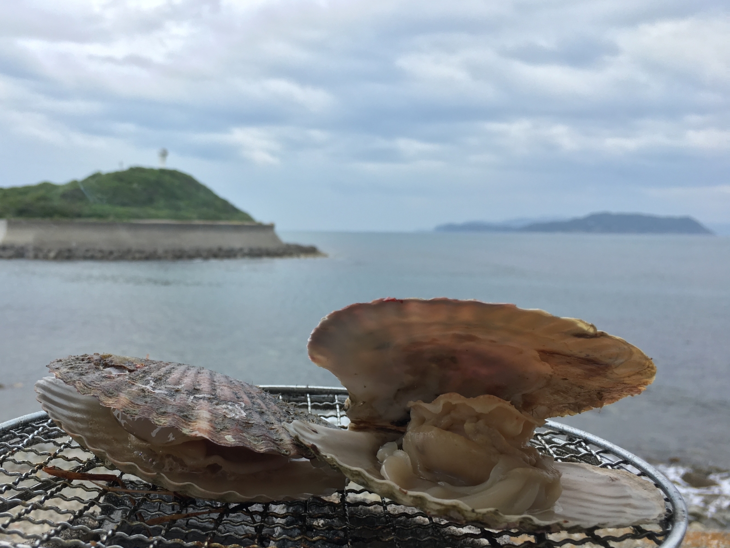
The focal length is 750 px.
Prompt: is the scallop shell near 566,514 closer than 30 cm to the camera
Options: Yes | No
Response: Yes

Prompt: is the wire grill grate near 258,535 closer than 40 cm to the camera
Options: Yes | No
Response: Yes

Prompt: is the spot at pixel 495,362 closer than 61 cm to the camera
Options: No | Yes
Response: Yes

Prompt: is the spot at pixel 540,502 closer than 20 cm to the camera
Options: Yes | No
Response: No

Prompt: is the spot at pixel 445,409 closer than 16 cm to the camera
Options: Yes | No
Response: No

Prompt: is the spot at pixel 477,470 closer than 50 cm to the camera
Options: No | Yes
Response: Yes

